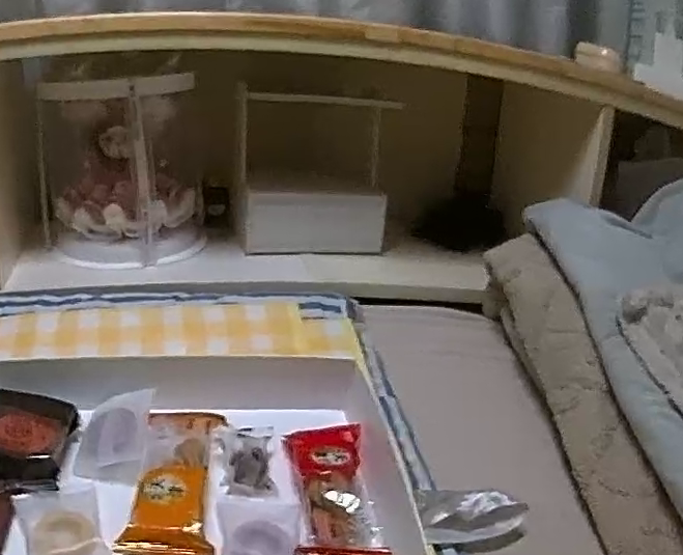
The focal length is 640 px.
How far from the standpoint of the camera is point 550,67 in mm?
670

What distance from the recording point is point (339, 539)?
37.0 centimetres

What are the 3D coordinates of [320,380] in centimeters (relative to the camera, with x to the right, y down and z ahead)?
(-1.6, 8.1, 50.7)

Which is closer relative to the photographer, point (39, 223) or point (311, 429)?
point (311, 429)

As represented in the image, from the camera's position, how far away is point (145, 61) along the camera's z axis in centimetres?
64.7

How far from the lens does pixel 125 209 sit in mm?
680

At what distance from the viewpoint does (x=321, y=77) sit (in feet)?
2.772

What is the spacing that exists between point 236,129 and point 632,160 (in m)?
0.588

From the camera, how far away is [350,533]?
377mm

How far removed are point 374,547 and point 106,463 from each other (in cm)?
19.2

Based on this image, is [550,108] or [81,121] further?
[550,108]

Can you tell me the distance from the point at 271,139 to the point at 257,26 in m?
0.229

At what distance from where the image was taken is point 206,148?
0.805 metres

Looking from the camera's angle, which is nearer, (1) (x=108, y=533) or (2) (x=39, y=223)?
(1) (x=108, y=533)

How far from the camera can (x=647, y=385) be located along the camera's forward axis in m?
0.489

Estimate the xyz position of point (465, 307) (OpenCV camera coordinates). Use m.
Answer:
(0.150, 0.030, 0.765)

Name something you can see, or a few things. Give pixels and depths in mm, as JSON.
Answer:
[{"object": "red packet", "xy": [335, 489], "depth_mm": 407}, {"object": "orange packet", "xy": [169, 497], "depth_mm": 370}, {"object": "wooden shelf", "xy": [147, 36], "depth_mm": 554}, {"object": "dark round-printed pastry pack", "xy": [15, 433], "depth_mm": 390}]

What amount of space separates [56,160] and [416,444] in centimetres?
50.5
